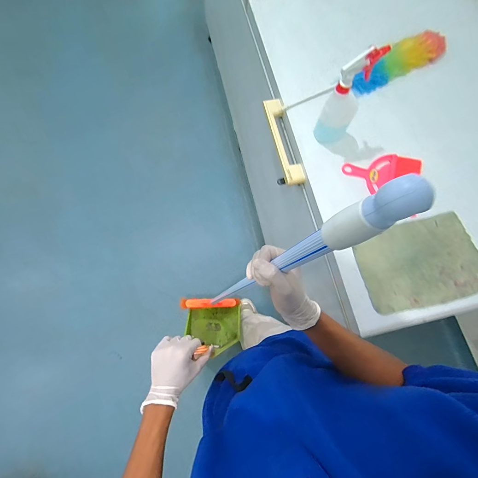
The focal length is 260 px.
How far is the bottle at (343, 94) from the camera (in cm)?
62.5
